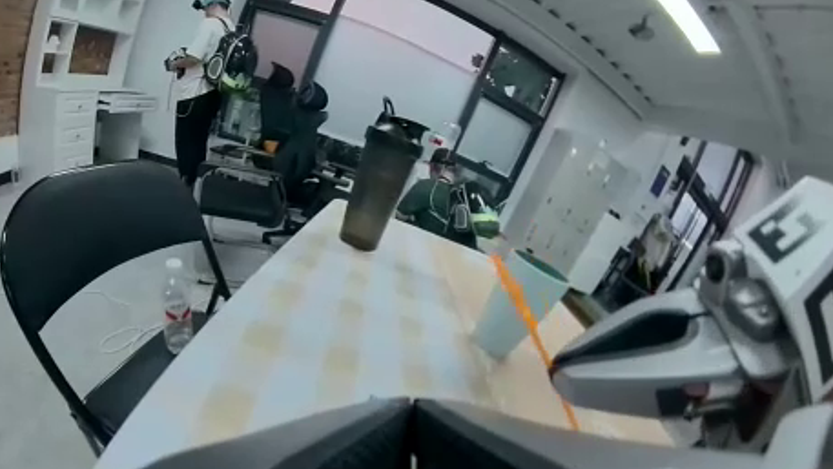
Question: how wide would u say the dark tumbler at x=372, y=188 is
Round it.
Answer: 8 centimeters.

Question: What's your best estimate of how long the dark tumbler at x=372, y=188 is? Round it.
Answer: 21 centimeters.

Question: What distance is the dark tumbler at x=372, y=188 from the camera at? Round it.
Answer: 40 centimeters.

